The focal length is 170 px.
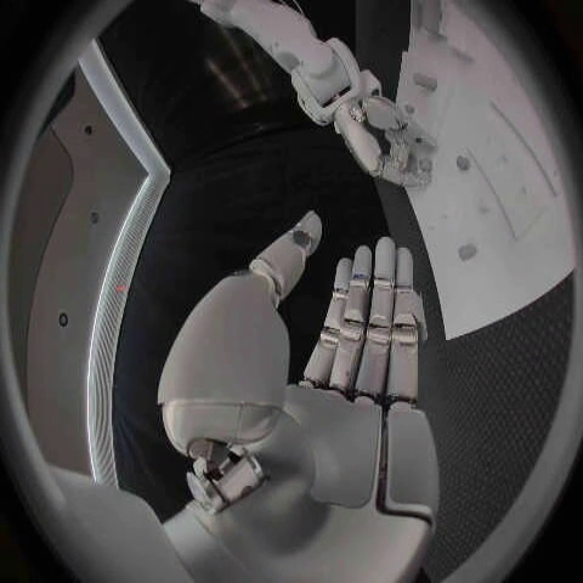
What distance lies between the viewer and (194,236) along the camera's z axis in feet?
3.111

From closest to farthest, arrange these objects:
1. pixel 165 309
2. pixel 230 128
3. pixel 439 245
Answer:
pixel 439 245 → pixel 165 309 → pixel 230 128

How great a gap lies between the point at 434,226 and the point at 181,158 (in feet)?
6.599

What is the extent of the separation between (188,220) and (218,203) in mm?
244

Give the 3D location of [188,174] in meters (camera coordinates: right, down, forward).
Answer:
(-1.057, -0.939, 1.286)

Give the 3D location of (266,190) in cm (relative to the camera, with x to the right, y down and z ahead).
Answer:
(-19.0, -54.6, 101.8)

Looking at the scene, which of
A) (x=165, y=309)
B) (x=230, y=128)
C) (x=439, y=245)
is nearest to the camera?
(x=439, y=245)

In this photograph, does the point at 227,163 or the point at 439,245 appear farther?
the point at 227,163

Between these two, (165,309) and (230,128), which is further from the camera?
(230,128)

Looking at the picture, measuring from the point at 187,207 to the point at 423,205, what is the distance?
4.736ft

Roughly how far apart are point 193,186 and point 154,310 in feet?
3.027

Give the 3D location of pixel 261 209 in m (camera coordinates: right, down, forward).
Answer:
(-0.204, -0.405, 0.955)

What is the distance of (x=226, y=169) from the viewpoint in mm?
1199

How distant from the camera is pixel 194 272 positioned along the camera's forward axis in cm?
83.9

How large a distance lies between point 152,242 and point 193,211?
424mm

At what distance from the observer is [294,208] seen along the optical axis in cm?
92.0

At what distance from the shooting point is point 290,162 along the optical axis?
110.2 centimetres

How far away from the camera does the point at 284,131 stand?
1308mm

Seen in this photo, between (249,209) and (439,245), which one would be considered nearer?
(439,245)

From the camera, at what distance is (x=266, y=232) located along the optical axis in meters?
0.879

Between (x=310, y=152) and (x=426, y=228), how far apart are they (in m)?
1.200

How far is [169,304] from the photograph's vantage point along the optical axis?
786 millimetres

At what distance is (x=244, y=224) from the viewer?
3.048 feet
